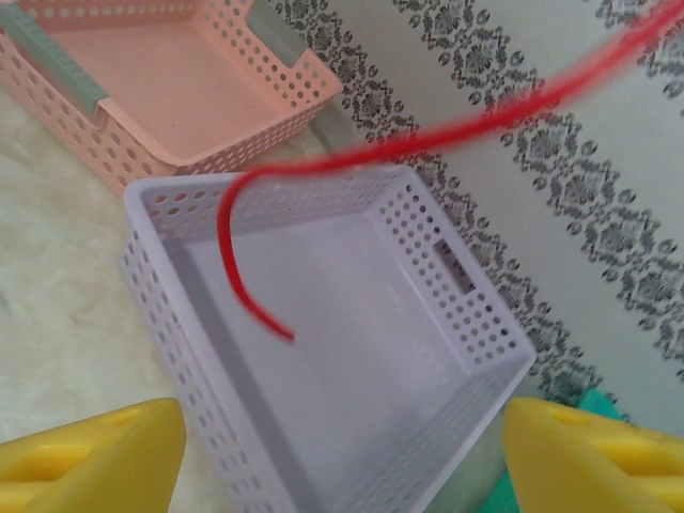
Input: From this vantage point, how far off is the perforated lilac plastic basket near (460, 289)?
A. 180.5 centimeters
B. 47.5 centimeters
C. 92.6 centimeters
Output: B
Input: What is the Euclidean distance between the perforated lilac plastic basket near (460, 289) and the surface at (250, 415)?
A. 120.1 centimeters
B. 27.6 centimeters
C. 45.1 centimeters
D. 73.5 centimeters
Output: B
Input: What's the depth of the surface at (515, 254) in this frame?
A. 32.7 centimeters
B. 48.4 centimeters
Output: B
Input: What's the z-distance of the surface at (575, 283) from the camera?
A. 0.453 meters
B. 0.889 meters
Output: A
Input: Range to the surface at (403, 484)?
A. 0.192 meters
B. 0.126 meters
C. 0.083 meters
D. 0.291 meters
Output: D
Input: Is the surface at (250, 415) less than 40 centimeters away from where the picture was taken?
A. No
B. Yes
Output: B
